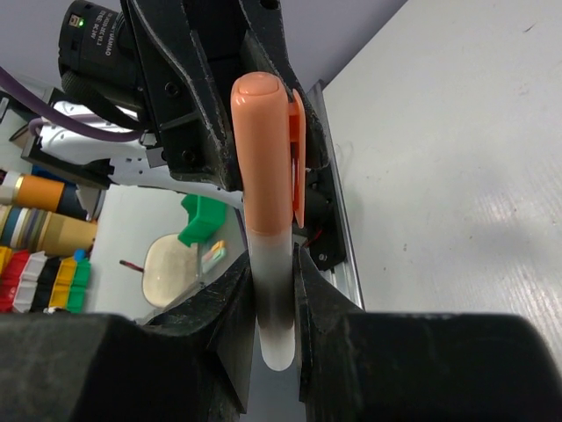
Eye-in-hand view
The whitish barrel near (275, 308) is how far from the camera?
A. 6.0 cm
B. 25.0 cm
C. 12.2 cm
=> C. 12.2 cm
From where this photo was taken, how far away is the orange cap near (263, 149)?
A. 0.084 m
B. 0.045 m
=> A. 0.084 m
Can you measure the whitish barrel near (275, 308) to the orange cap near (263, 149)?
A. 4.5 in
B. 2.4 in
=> B. 2.4 in
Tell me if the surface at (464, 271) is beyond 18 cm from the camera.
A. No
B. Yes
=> B. Yes
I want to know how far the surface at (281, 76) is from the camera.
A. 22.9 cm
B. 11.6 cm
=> B. 11.6 cm
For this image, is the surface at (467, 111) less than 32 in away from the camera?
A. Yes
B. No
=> A. Yes
